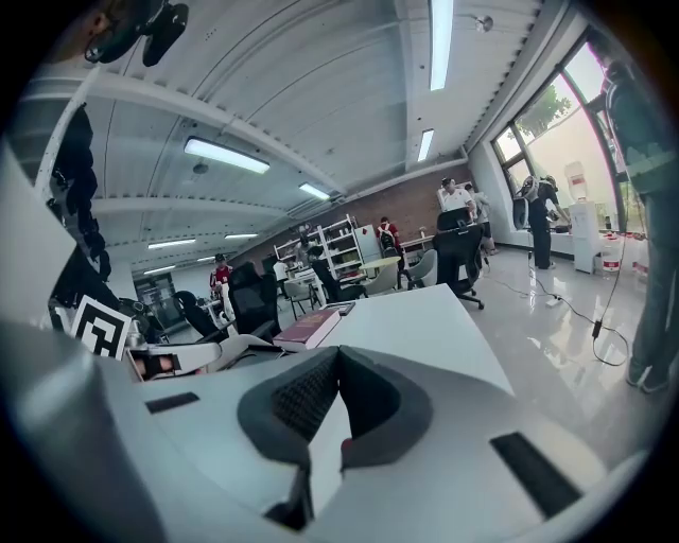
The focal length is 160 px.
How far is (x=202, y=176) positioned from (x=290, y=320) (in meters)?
2.962

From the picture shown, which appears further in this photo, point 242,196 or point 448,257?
point 242,196

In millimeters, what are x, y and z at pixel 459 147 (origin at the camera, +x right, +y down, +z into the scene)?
(3180, -3173, 3006)

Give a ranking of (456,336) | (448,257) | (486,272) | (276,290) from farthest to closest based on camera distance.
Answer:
(486,272)
(448,257)
(276,290)
(456,336)

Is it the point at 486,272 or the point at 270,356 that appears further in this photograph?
the point at 486,272

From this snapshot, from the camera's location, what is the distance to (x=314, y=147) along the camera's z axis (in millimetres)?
2291

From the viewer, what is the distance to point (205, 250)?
14.280 ft

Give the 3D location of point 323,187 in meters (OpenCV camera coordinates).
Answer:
(-0.411, -2.080, 3.831)

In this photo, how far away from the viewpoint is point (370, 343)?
393mm

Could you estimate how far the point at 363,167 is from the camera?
11.018 ft

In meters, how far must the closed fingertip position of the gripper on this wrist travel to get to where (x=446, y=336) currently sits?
0.336

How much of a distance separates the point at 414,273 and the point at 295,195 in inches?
140.06

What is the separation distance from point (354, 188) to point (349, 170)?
3.422ft

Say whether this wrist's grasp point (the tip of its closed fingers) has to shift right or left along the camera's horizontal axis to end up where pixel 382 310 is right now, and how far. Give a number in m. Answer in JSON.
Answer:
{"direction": "right", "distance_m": 0.164}

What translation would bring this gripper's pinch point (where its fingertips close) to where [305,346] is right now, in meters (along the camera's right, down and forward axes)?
(-0.086, 0.160, 0.299)

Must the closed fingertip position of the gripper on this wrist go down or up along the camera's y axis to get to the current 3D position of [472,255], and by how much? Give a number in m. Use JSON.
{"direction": "up", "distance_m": 0.176}

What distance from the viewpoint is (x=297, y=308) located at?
3.646 meters

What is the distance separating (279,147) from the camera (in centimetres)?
188.7

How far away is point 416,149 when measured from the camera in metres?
2.906

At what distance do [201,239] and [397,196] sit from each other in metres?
5.682

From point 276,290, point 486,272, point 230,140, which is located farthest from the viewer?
point 486,272

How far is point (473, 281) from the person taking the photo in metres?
1.314

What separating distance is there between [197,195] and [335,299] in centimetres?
312.3

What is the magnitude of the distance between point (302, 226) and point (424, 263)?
13.778 feet

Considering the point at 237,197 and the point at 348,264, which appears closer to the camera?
the point at 237,197

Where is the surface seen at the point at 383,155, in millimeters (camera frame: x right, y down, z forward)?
(965, -2456, 2990)

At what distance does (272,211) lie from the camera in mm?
4068
